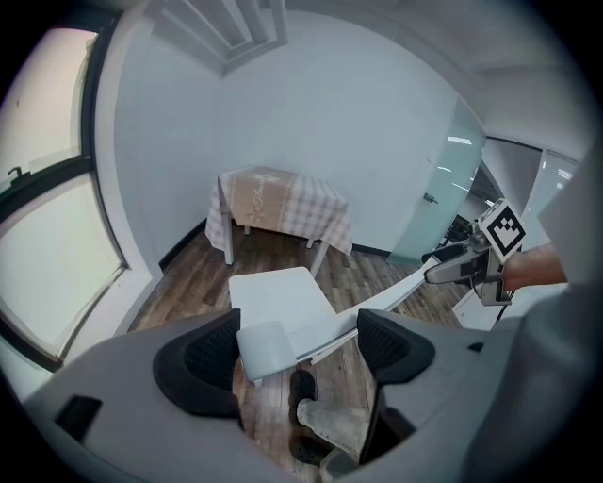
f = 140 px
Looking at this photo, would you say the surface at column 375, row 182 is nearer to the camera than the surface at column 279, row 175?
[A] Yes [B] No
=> B
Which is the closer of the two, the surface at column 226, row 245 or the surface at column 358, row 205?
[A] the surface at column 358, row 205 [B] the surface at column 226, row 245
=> B
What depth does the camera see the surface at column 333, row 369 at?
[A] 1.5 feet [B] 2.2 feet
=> B
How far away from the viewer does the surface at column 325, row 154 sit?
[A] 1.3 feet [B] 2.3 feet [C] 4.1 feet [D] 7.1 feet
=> C
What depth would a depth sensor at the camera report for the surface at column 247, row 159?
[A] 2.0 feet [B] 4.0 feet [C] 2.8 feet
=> B
